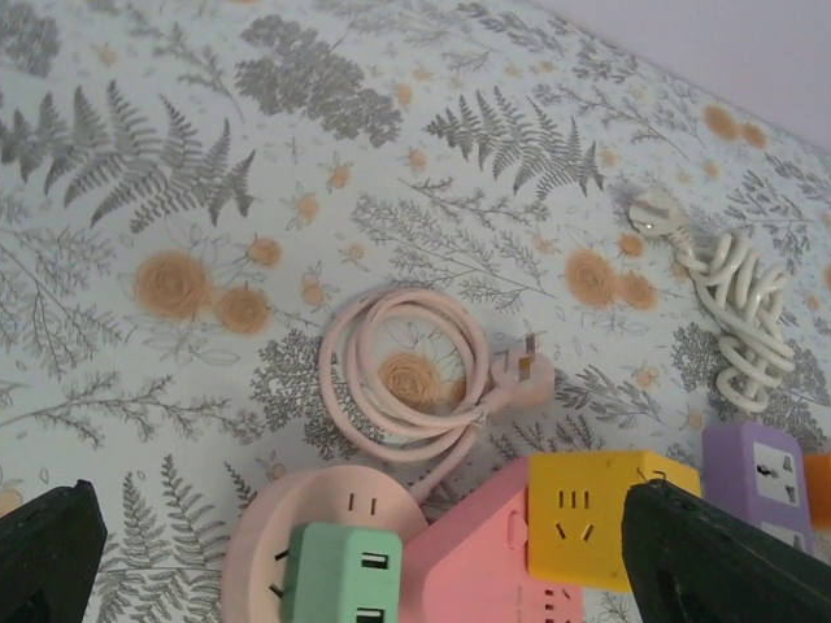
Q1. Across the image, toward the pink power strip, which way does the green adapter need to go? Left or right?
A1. right

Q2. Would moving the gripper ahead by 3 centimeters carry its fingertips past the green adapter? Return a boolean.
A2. false

